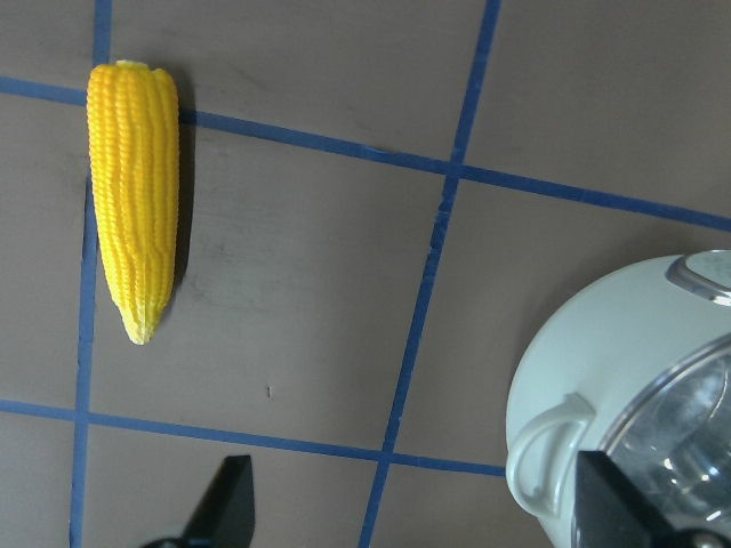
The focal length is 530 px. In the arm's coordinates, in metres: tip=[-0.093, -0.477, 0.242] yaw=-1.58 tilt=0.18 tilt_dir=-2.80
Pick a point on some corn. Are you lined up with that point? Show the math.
Corn: at (130, 97)
Where the gripper would land: (365, 266)
Gap right in the picture ≈ -0.137 m
Gap up in the picture ≈ 0.117 m
Picture right, in the arm's axes = (cos(yaw), sin(yaw)) = (cos(-1.58), sin(-1.58)) = (-0.009, -1.000)
Picture up, in the arm's axes = (-sin(yaw), cos(yaw)) = (1.000, -0.009)
Move = gap right * picture right + gap up * picture up = -0.137 * (-0.009, -1.000) + 0.117 * (1.000, -0.009) = (0.118, 0.136) m
Goal = tip + move = (-0.093, -0.477) + (0.118, 0.136) = (0.025, -0.341) m
Distance to move = sqrt(0.118^2 + 0.136^2) = 0.180 m
Lined up (within 0.02 m)? 0.180 >= 0.02, so no
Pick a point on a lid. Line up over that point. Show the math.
Lid: at (668, 442)
Where the gripper would land: (365, 266)
Gap right in the picture ≈ 0.228 m
Gap up in the picture ≈ -0.133 m
Picture right, in the arm's axes = (cos(yaw), sin(yaw)) = (cos(-1.58), sin(-1.58)) = (-0.009, -1.000)
Picture up, in the arm's axes = (-sin(yaw), cos(yaw)) = (1.000, -0.009)
Move = gap right * picture right + gap up * picture up = 0.228 * (-0.009, -1.000) + (-0.133) * (1.000, -0.009) = (-0.135, -0.227) m
Goal = tip + move = (-0.093, -0.477) + (-0.135, -0.227) = (-0.228, -0.704) m
Distance to move = sqrt((-0.135)^2 + (-0.227)^2) = 0.264 m
Lined up to begin with (within 0.02 m)? 0.264 >= 0.02, so no
